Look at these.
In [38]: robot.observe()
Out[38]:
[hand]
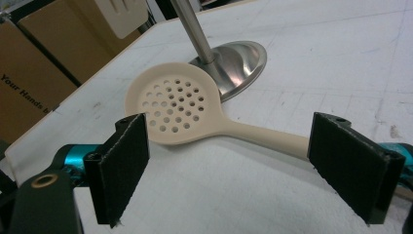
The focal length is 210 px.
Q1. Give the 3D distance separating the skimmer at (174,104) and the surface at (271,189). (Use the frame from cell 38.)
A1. 13.8 cm

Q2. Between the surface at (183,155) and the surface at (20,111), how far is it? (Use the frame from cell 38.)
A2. 193.5 cm

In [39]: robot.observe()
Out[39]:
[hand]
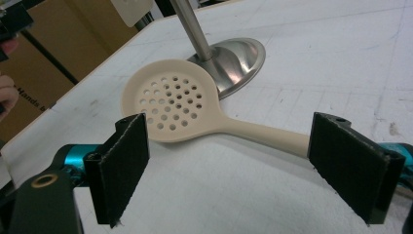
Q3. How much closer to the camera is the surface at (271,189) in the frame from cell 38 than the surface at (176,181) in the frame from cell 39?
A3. 3.7 cm

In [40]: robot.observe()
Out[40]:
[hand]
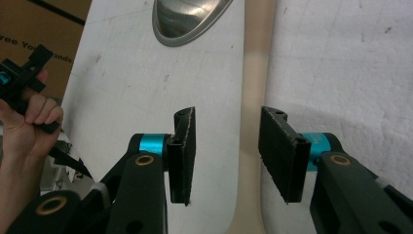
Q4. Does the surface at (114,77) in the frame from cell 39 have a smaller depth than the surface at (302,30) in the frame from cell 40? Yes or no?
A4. no

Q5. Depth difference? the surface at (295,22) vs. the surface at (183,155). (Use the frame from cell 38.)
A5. 8.7 cm

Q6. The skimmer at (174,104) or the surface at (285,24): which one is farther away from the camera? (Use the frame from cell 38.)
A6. the surface at (285,24)

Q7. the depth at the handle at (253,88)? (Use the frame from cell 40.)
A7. 12.6 cm

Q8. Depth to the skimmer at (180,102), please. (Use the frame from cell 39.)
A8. 22.9 cm

